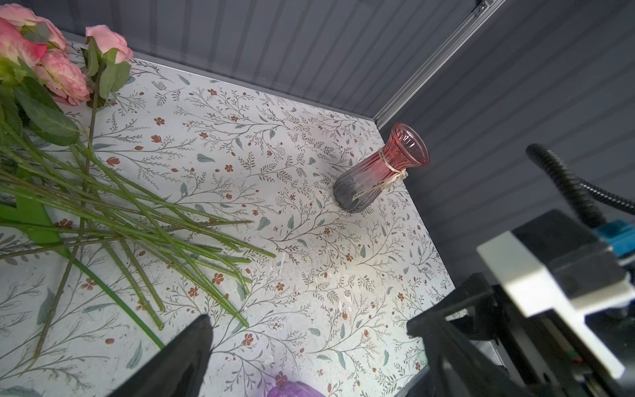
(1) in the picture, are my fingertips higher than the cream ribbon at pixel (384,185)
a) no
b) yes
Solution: a) no
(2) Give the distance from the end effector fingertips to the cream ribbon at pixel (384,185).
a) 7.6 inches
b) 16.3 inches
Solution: b) 16.3 inches
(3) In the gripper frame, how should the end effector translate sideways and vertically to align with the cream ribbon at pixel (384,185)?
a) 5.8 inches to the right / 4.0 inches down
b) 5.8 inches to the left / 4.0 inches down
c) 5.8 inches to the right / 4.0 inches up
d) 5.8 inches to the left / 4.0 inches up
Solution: a) 5.8 inches to the right / 4.0 inches down
